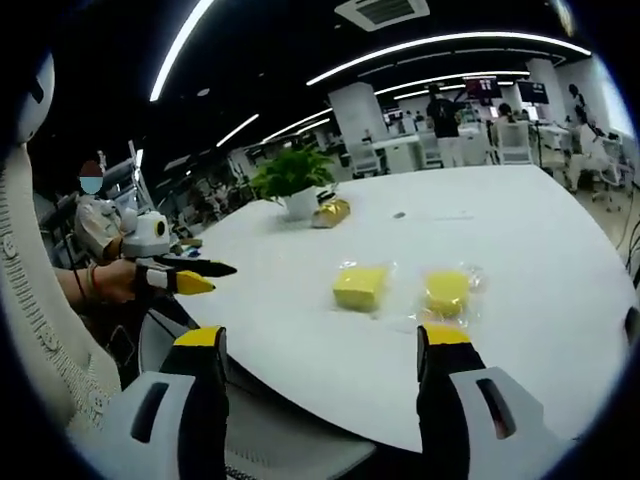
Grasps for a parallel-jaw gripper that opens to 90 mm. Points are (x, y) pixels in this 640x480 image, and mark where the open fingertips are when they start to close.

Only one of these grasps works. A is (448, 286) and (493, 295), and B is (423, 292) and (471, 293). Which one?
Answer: B

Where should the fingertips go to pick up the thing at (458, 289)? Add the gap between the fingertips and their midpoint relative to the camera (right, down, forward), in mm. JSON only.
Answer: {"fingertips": [[422, 297], [471, 296]], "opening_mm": 90, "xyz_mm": [212, 103, 301]}

